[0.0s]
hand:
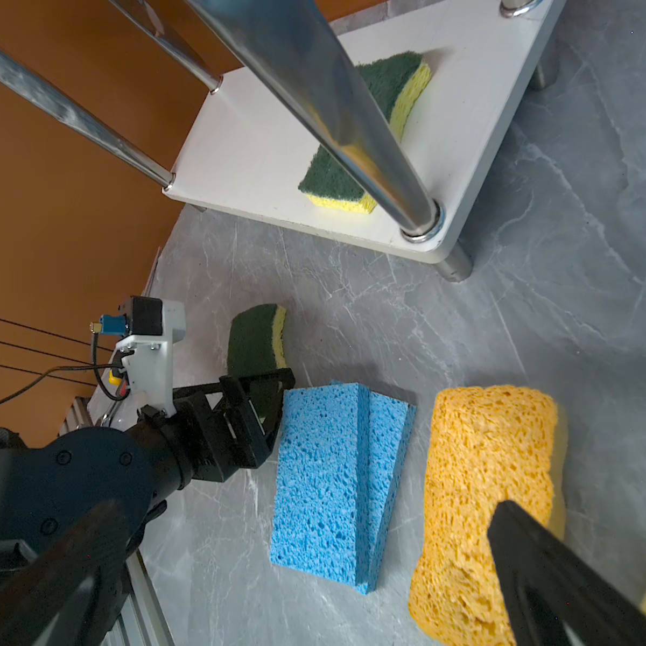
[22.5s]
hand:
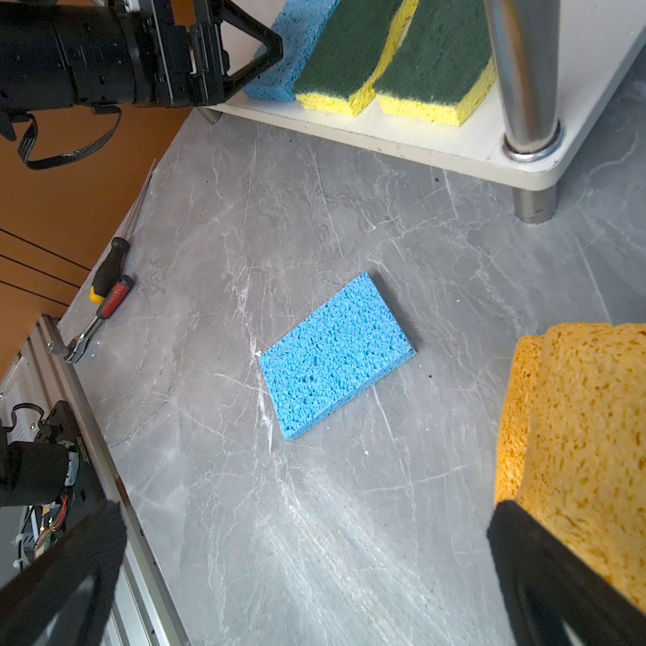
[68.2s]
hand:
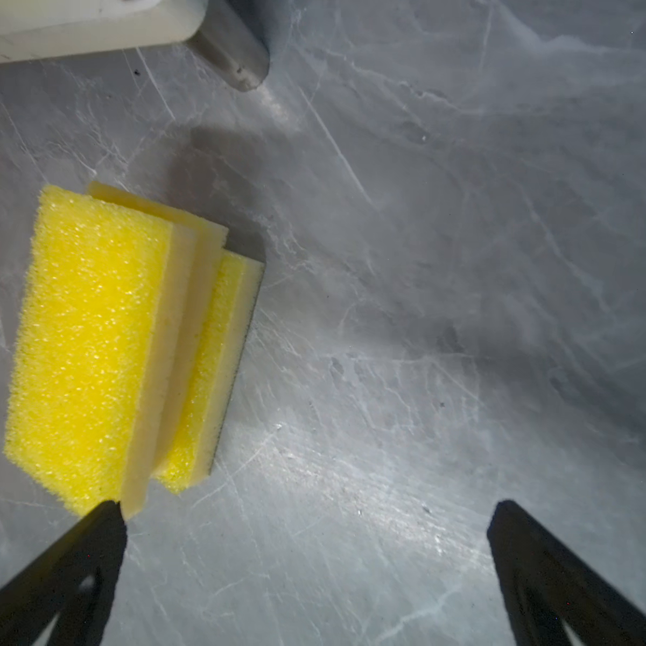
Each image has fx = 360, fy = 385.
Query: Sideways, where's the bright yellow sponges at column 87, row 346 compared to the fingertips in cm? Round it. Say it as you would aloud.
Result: eight centimetres left
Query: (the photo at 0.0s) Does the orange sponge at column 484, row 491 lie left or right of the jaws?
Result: right
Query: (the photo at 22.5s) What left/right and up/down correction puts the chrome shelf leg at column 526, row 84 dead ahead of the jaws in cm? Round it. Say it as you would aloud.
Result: ten centimetres right and ten centimetres up
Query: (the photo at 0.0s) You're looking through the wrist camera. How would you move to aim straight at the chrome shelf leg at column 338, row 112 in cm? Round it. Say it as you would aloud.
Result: one centimetre right and nine centimetres up
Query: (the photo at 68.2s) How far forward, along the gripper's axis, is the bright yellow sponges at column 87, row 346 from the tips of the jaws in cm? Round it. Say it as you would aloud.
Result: six centimetres
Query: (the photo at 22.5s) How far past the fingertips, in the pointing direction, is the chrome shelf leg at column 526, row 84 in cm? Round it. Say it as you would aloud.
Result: thirteen centimetres
